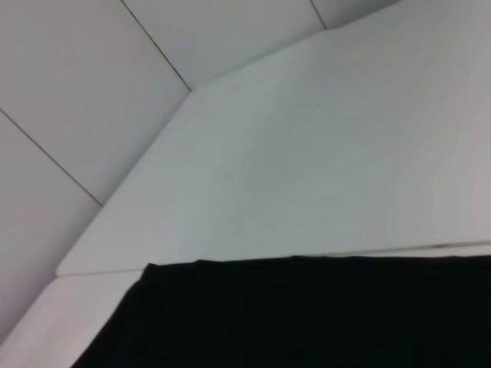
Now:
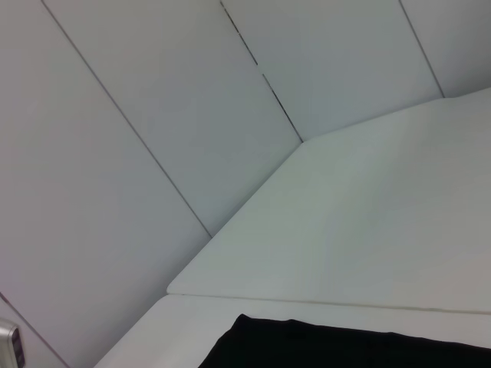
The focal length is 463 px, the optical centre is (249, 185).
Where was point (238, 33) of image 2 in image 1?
out of view
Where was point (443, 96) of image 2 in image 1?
[325, 28]
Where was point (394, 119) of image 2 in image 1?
[280, 58]
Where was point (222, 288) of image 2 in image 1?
[117, 262]
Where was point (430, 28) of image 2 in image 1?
out of view
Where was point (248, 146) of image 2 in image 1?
[130, 101]
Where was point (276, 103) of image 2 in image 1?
[155, 49]
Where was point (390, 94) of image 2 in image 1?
[274, 31]
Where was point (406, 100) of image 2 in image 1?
[289, 36]
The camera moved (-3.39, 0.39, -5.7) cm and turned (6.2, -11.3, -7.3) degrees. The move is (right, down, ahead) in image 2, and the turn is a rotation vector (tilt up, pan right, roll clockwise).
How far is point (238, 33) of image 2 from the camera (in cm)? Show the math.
Match in image 1: out of view, so can't triangulate
Depth by eye ≈ 114.7 cm
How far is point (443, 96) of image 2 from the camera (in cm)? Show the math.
Match in image 1: (325, 28)
Lens distortion: small
With the camera's turn undone = (325, 28) rotated by (-6.2, 11.3, 7.3) degrees = (436, 92)
Parallax in x = 436 − 443 = -7 px, too small to triangulate
Depth by eye ≈ 97.3 cm
